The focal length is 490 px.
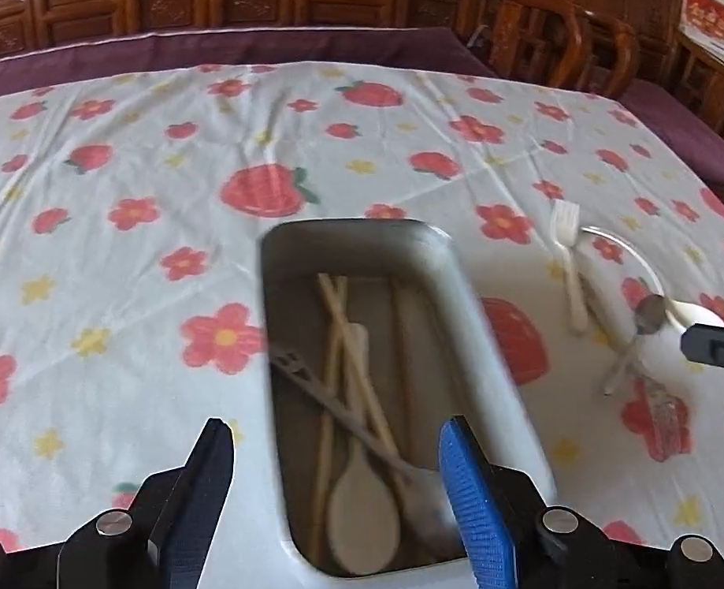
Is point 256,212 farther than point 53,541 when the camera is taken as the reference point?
Yes

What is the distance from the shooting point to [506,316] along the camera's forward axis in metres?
0.340

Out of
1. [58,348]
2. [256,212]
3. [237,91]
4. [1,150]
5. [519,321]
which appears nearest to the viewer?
[58,348]

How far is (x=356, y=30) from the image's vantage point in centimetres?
109.1

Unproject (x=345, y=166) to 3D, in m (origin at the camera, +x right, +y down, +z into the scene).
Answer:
(-0.015, -0.120, 0.446)

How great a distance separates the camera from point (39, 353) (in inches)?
10.37

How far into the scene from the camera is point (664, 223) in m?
0.477

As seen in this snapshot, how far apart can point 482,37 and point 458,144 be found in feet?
2.532

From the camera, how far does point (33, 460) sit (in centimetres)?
21.5

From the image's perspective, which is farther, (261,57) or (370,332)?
(261,57)

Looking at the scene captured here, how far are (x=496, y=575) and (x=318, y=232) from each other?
251 millimetres

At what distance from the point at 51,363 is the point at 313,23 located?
3.765 ft

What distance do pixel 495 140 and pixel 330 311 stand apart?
0.342m

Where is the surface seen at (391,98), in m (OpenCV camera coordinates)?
(0.039, -0.244, 0.569)

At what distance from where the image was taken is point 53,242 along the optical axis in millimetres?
332

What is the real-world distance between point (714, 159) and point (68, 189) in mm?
1280

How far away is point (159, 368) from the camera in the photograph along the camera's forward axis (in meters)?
0.272

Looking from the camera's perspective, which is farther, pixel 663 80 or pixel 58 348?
pixel 663 80

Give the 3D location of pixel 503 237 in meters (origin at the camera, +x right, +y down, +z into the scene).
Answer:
(0.122, -0.049, 0.404)

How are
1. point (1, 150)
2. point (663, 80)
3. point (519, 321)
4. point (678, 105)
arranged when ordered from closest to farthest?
1. point (519, 321)
2. point (1, 150)
3. point (678, 105)
4. point (663, 80)

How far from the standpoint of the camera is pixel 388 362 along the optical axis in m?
0.299

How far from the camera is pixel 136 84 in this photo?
53.6 centimetres

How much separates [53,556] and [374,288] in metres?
0.284
